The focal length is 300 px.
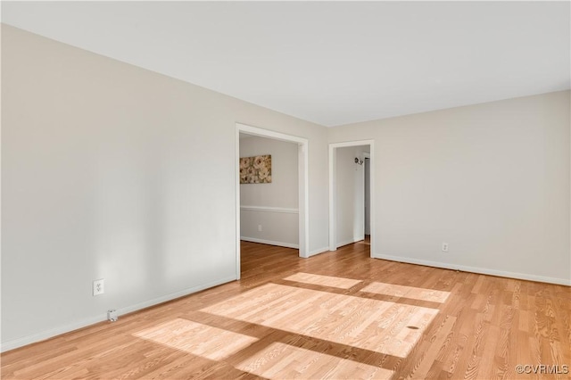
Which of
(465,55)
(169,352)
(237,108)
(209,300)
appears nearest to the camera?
(169,352)

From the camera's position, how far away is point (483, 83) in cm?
337

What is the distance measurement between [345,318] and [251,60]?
253cm

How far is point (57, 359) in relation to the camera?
206cm

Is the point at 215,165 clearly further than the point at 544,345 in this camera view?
Yes

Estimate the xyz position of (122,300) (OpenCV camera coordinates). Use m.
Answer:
(-1.52, 1.03, 2.80)

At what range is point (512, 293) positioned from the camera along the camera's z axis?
3367mm

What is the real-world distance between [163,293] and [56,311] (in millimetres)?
928

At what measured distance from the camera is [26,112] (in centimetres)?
225

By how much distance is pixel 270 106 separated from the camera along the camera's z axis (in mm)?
4312

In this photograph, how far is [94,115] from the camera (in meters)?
2.61

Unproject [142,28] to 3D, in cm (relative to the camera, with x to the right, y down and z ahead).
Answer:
(-107, -120, 222)

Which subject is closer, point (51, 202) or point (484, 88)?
point (51, 202)

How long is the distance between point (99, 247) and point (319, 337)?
2.04 meters

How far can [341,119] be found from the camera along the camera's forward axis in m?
5.06

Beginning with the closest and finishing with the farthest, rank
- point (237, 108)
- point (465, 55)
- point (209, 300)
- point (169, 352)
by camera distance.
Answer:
point (169, 352) < point (465, 55) < point (209, 300) < point (237, 108)

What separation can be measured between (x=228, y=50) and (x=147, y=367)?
2489mm

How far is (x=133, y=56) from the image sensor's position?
270 centimetres

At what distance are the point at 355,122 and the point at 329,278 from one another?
9.17 feet

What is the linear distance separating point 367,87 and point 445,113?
1662 millimetres

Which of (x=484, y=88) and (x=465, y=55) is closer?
(x=465, y=55)

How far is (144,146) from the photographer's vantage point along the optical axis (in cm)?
296

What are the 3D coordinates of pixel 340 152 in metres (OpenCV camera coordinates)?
(1.11, -0.77, 6.05)
